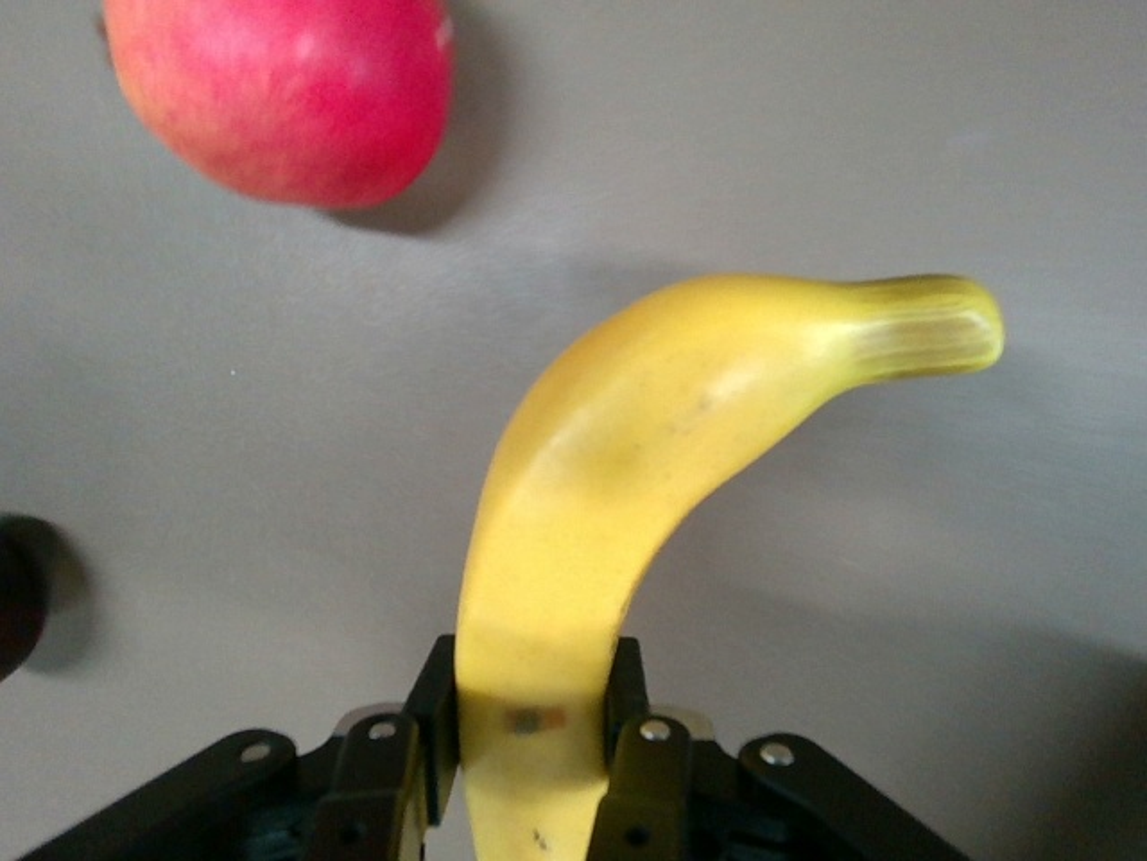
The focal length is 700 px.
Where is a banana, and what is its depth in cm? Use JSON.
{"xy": [674, 393], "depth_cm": 11.7}
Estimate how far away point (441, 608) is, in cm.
22.8
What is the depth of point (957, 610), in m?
0.205
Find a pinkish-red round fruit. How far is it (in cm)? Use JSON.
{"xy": [312, 103], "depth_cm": 14.4}
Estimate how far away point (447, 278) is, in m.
0.208
